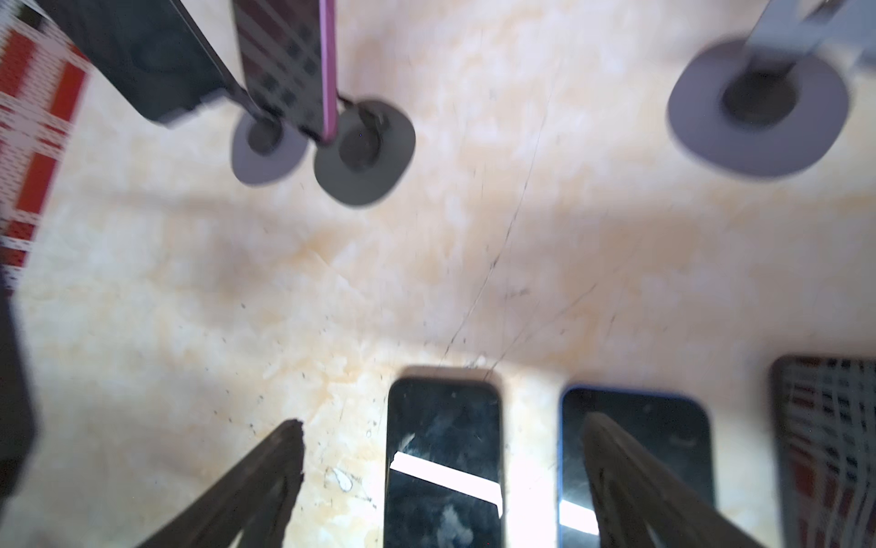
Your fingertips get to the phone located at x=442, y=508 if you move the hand 0.0 inches to the right, 4.3 inches down and 1.5 inches forward.
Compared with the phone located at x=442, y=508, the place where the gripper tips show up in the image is higher.
